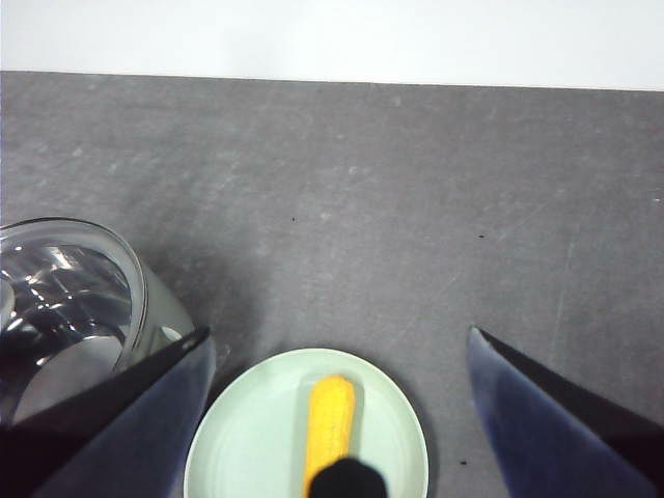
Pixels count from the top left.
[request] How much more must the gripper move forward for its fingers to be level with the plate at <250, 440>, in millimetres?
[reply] About 209mm along the axis.
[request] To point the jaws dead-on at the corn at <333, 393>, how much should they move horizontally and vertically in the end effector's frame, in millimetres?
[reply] It's 5mm left and 186mm down in the gripper's frame.
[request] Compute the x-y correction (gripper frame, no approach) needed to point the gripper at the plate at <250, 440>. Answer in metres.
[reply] The gripper should go 0.079m left and 0.236m down.
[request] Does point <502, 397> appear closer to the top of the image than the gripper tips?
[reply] No.
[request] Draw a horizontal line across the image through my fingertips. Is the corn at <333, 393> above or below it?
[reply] The corn at <333, 393> appears below the fingertips in the image.
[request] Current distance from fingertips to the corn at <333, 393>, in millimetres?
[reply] 280mm in a straight line.
